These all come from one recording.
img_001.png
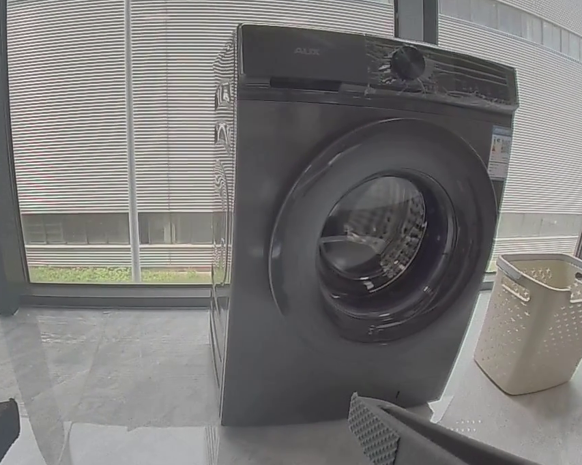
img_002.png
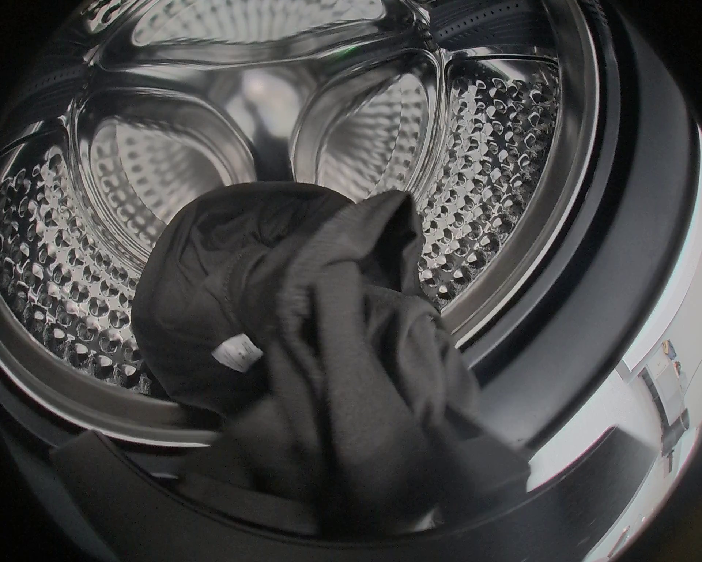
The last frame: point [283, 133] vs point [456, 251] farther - point [456, 251]
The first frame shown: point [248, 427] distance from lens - 76 centimetres
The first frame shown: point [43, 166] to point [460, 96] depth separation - 37 centimetres
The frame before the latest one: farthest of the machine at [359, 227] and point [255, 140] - the machine at [359, 227]
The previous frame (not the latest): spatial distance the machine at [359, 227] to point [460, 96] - 31 centimetres
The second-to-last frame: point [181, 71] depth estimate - 105 centimetres
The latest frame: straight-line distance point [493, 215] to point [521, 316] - 17 centimetres
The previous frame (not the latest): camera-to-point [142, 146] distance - 109 centimetres
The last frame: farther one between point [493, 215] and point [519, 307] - point [493, 215]
